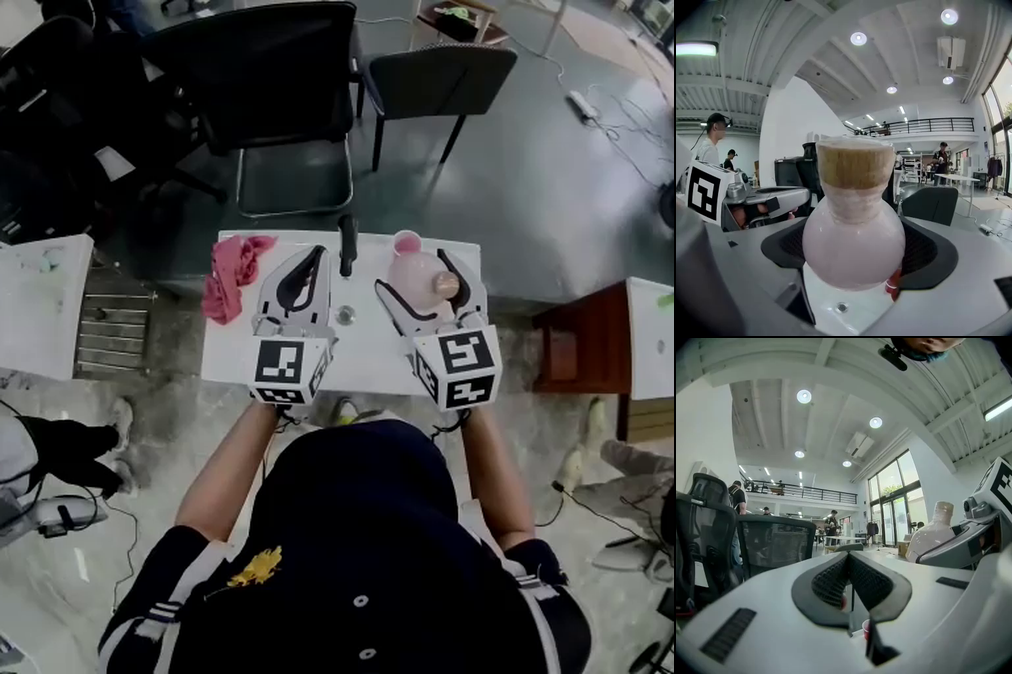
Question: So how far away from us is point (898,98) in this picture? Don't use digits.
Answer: Thirteen feet.

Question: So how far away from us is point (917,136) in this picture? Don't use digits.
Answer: Twelve feet.

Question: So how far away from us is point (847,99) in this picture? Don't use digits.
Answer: Seventeen feet.

